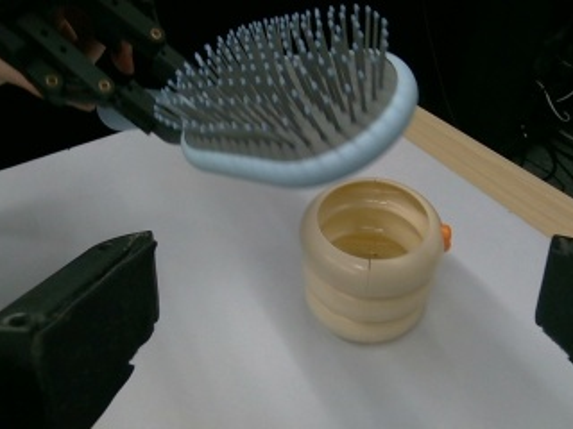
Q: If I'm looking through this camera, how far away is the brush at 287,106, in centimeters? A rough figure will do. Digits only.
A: 14
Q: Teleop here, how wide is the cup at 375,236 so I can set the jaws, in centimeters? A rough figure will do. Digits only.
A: 10
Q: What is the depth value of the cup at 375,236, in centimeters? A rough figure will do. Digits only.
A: 32
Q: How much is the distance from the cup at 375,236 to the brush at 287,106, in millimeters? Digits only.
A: 199
